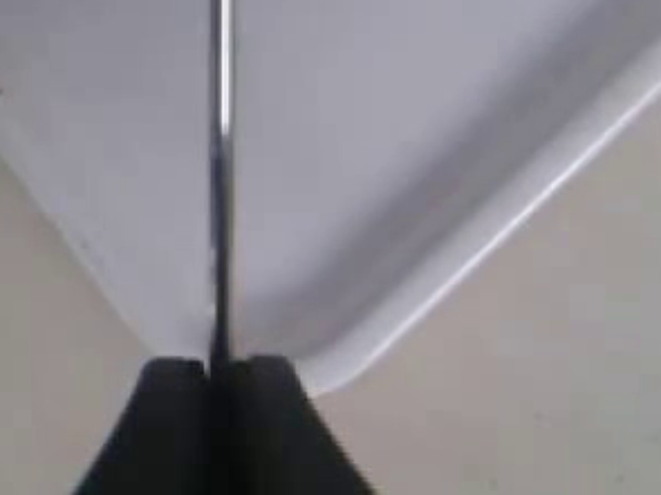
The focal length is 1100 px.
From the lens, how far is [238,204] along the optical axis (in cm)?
21.1

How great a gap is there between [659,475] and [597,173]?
48mm

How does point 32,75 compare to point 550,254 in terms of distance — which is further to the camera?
point 32,75

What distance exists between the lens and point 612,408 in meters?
0.19

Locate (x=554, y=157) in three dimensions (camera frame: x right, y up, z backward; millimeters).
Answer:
(36, 15, -186)

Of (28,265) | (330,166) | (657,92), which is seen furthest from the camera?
(28,265)

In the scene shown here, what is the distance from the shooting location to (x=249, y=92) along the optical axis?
213 millimetres

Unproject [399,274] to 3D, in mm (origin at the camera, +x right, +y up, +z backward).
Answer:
(12, -4, -195)

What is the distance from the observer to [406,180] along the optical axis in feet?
0.66

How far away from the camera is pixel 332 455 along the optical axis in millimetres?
97

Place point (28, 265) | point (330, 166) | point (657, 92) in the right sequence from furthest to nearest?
point (28, 265)
point (330, 166)
point (657, 92)

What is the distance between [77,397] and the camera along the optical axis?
0.720 ft

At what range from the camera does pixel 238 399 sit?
0.11 meters

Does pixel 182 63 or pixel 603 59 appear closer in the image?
pixel 603 59

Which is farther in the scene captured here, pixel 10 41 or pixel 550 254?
pixel 10 41

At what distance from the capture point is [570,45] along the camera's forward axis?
0.19m

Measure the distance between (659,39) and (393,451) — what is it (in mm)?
82

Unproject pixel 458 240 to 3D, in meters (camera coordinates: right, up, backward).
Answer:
(0.021, 0.001, -0.190)

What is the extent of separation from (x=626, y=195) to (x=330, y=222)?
0.05 meters

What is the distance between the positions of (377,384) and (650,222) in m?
0.05

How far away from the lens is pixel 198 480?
9.3 centimetres

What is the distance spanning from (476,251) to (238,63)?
6.1 centimetres
